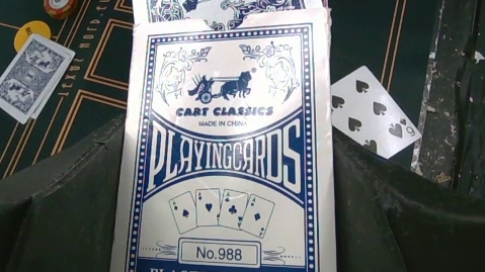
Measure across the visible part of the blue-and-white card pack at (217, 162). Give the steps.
Actual size ≈ 6.1 cm
Endpoints: (123, 162), (332, 162)
Apparent size = 332 - 123 = 209 px
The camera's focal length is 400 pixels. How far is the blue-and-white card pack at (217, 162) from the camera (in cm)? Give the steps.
Distance from the camera = focal length × actual size / apparent size = 400 × 6.1 / 209 = 11.7 cm
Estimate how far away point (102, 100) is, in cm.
43.8
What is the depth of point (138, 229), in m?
0.113
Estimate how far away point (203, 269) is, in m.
0.107
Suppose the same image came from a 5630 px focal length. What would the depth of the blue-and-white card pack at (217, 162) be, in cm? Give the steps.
Distance from the camera = focal length × actual size / apparent size = 5630 × 6.1 / 209 = 164.3 cm
